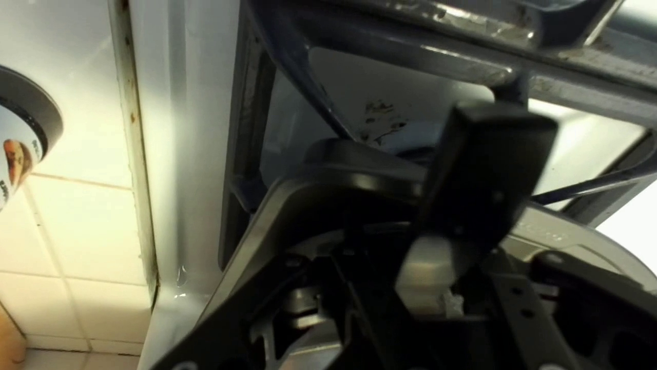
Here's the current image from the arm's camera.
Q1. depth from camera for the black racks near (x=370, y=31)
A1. 162 mm

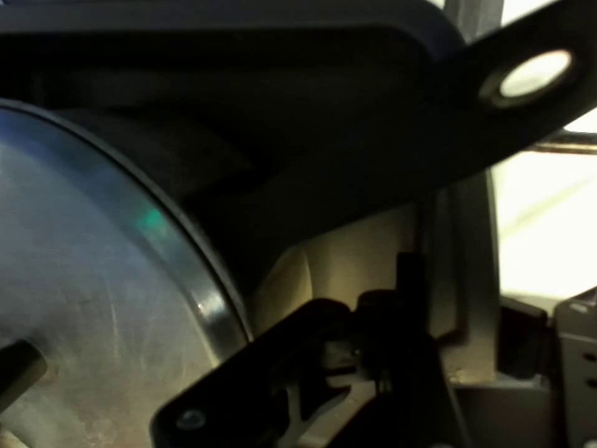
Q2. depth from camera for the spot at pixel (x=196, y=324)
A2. 115 mm

